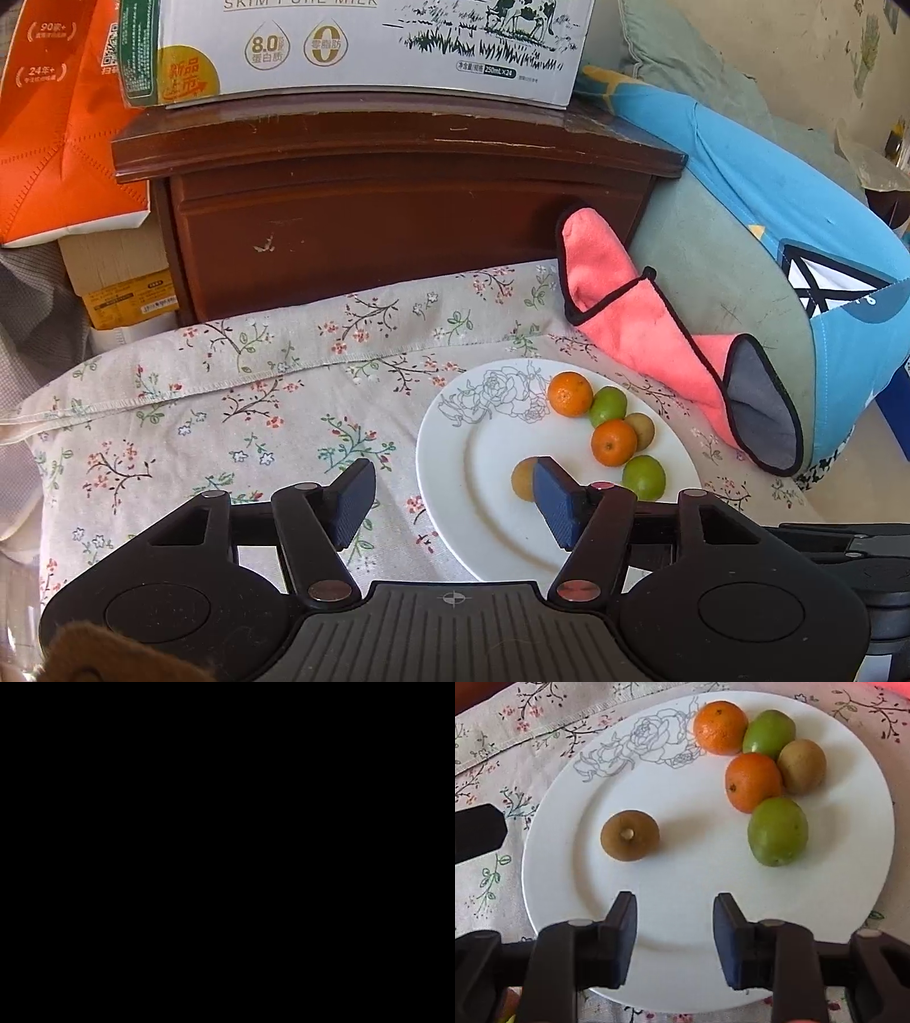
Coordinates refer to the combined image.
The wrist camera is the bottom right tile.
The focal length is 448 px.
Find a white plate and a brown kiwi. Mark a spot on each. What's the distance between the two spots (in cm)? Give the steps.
White plate: at (569, 893), depth ~ 23.5 cm
Brown kiwi: at (802, 767), depth ~ 22.0 cm
Offset across the image ~ 14.0 cm
Depth offset = 23.5 - 22.0 = 1.5 cm
Distance = sqrt(offset across the image**2 + depth offset**2) = sqrt(14.0**2 + 1.5**2) = 14.1 cm
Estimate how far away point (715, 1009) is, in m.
0.170
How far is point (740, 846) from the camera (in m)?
0.230
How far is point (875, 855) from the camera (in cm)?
19.3
